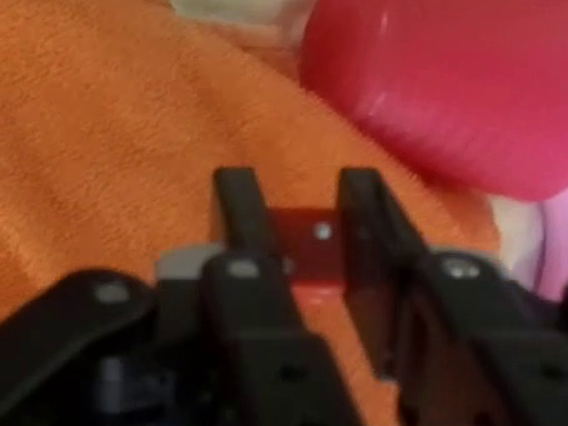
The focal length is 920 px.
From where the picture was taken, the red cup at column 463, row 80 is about 29.2 cm away.
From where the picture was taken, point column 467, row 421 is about 11.0 cm away.
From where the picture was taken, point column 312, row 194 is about 28.3 cm away.
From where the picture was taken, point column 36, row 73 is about 24.8 cm away.
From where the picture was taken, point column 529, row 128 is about 30.1 cm away.
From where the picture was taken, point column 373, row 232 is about 14.6 cm away.
